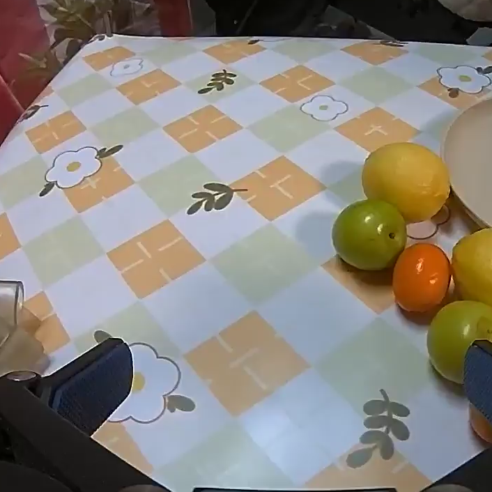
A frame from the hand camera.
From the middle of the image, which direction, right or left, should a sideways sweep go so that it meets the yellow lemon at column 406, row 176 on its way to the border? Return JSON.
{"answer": "right"}
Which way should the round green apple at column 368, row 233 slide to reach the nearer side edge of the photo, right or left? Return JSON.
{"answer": "right"}
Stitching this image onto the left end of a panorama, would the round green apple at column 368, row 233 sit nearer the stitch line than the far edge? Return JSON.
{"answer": "yes"}
